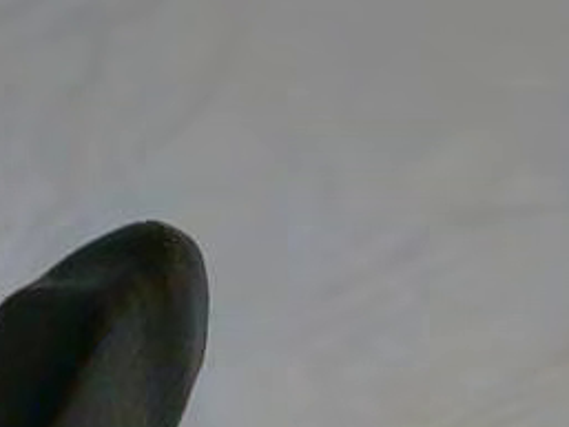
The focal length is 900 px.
From the camera's viewpoint, the closer of the spot at pixel (266, 226) and the spot at pixel (244, 363) is the spot at pixel (244, 363).
From the look of it, the spot at pixel (191, 49) is 23.5 inches from the camera.
From where the picture was taken, the spot at pixel (550, 186) is about 15.9 inches away.
The scene depth at the spot at pixel (240, 21) is 24.9 inches.
The direct distance between the spot at pixel (240, 21) and the spot at pixel (244, 363) works out to 14.0 inches.
